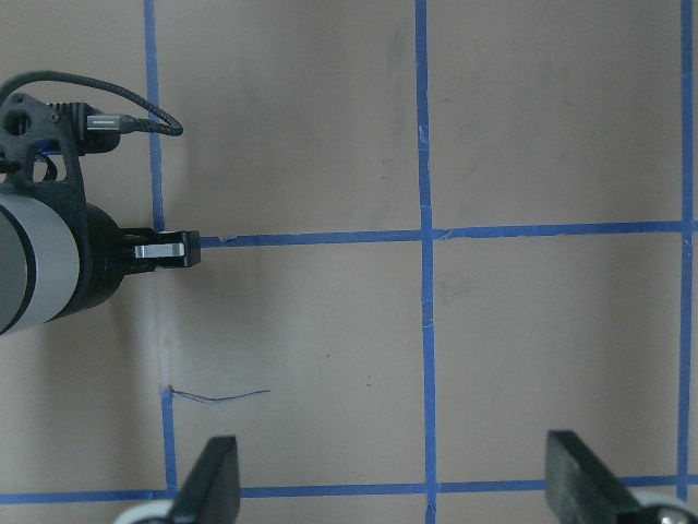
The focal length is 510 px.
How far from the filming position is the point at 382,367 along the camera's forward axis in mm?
475

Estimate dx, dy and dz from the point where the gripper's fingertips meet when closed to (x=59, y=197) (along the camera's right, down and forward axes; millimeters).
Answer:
(-183, -96, 138)

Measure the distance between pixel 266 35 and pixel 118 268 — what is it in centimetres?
25.3

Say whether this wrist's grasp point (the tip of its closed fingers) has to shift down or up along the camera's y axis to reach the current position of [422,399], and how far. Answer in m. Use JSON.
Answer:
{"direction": "down", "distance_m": 0.071}

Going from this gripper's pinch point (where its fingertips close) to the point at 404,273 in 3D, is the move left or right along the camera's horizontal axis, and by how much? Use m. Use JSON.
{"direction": "right", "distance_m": 0.037}

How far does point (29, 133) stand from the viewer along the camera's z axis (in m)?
0.299

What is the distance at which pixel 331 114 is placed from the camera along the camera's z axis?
0.458 meters

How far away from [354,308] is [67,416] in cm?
29.3

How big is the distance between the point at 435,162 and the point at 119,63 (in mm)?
299

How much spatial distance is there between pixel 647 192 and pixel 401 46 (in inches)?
10.19

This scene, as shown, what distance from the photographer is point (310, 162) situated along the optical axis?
1.513 feet

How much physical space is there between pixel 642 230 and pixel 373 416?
0.989 ft

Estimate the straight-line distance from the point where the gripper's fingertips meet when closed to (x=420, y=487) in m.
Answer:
0.363

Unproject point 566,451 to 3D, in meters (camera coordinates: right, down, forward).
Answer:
(0.056, 0.049, 0.131)

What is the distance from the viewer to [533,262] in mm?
466

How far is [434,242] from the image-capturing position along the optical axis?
46.6 centimetres

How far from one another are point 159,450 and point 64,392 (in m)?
0.105

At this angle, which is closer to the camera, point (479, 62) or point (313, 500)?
point (479, 62)

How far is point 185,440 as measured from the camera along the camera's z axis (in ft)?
1.580

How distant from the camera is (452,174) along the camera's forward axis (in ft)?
1.513

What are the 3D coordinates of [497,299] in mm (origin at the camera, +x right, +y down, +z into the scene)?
(135, 35, 469)

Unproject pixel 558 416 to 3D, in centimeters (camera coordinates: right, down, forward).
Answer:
(19.5, 14.5, 47.7)

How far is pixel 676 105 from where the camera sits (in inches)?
17.90
